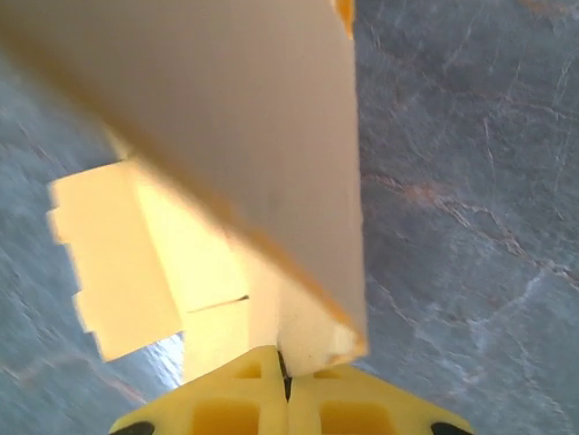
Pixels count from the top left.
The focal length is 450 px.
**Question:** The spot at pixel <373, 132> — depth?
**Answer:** It's 21.4 cm away.

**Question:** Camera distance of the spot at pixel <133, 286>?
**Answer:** The depth is 22.8 cm.

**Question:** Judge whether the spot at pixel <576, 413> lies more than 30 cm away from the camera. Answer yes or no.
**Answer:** no

